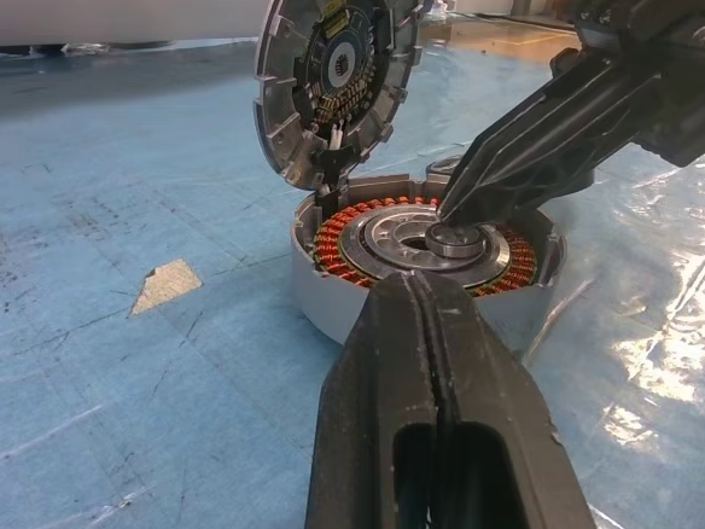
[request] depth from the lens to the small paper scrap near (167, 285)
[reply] Roughly 18.7 cm from the viewpoint.
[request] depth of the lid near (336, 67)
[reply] Roughly 16.9 cm from the viewpoint.
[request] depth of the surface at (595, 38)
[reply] Roughly 14.6 cm from the viewpoint.
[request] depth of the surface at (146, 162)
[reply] Roughly 29.2 cm from the viewpoint.
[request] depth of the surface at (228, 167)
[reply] Roughly 28.8 cm from the viewpoint.
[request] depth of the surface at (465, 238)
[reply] Roughly 16.3 cm from the viewpoint.
